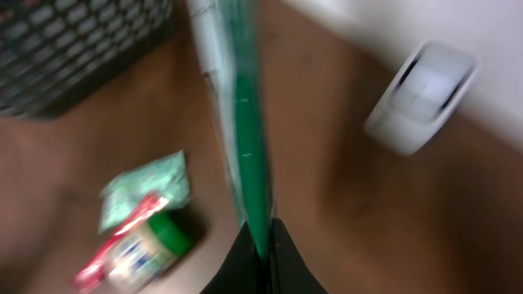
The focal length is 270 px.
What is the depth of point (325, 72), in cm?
47.6
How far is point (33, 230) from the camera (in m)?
0.402
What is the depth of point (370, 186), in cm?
39.4
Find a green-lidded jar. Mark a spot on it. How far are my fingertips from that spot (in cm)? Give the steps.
Where the fingertips would meet: at (258, 243), depth ≈ 9.5 cm
Green-lidded jar: at (157, 243), depth ≈ 32.2 cm
Ahead = object depth − fingertip depth = 32.2 − 9.5 = 22.7 cm
Right of the fingertips ≈ -12.4 cm
Down from the fingertips ≈ 8.5 cm
Distance = √(ahead² + right² + down²) = √(22.7² + (-12.4)² + 8.5²) = 27.2 cm
